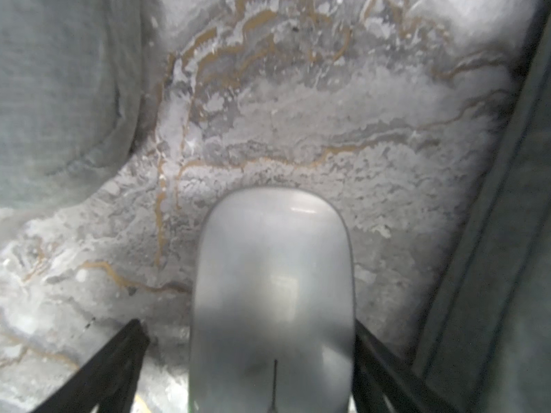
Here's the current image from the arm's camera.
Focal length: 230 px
the spot at pixel (x=361, y=250) depth estimate (cm): 10.1
the spot at pixel (x=353, y=211)–the spot at pixel (x=284, y=66) distance (cm): 6.1
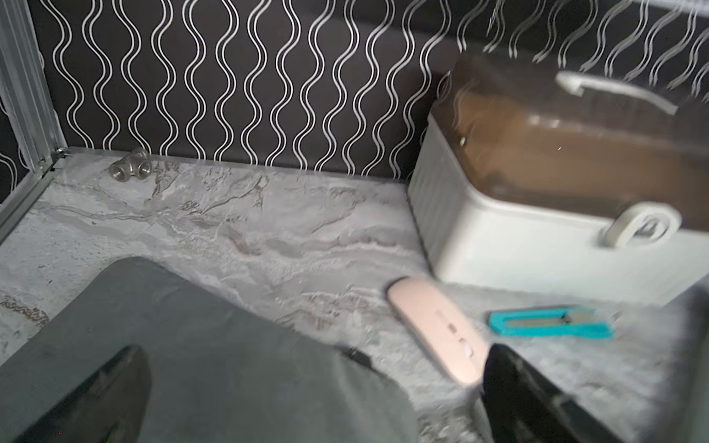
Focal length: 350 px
the spot at pixel (x=56, y=185) depth estimate (cm): 40.1
the pink mouse at (x=435, y=335)–the spot at pixel (x=56, y=185) distance (cm): 48.3
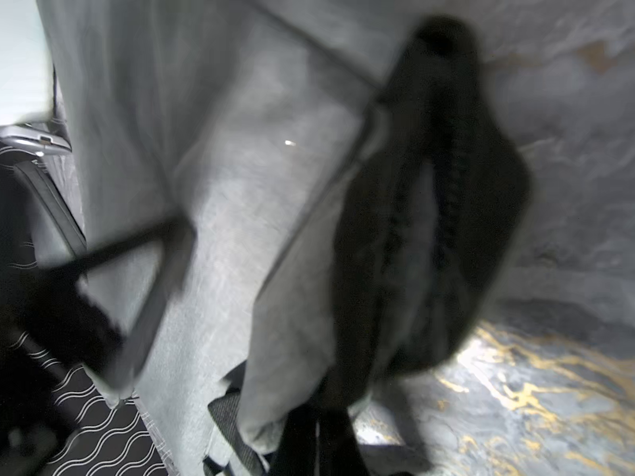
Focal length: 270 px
the flat silvery mouse at (x=31, y=139) depth estimate (cm): 30.5
the spot at pixel (x=581, y=442)–the flat silvery mouse at (x=31, y=139) distance (cm): 48.6
